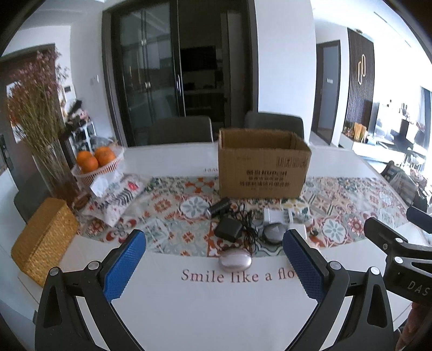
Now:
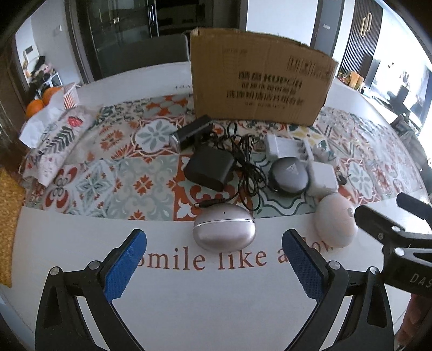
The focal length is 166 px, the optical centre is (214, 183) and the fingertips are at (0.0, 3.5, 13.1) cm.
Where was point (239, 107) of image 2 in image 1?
[248, 191]
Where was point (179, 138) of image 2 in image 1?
[210, 211]
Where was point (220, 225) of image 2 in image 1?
[232, 257]
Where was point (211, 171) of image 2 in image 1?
[229, 230]
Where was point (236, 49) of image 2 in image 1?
[244, 157]
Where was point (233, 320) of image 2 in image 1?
[238, 311]
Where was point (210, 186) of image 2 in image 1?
[228, 239]
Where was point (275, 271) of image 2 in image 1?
[264, 285]
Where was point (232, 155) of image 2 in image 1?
[241, 222]
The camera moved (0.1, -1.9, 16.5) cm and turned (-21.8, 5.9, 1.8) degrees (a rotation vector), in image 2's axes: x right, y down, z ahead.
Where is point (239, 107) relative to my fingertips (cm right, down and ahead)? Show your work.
Match in image 1: (248, 191)
Lens distortion: too large to triangulate
Estimated depth: about 25.2 cm
Right of the camera: about 4.3 cm
Down from the camera: about -12.6 cm
Offset = (right, down, depth) - fingertips = (4.3, -12.6, 25.2) - (0.0, 3.5, 13.1) = (4.3, -16.1, 12.1) cm
Between the fingers? no
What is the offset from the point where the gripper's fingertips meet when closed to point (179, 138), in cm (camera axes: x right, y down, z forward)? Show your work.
Match in image 1: (210, 211)
Lens distortion: too large to triangulate
Estimated depth: about 22.1 cm
Right of the camera: about -4.8 cm
Down from the camera: about -6.2 cm
Offset = (right, down, depth) - fingertips = (-4.8, -6.2, 22.1) - (0.0, 3.5, 13.1) = (-4.8, -9.7, 9.0) cm
Between the fingers? no
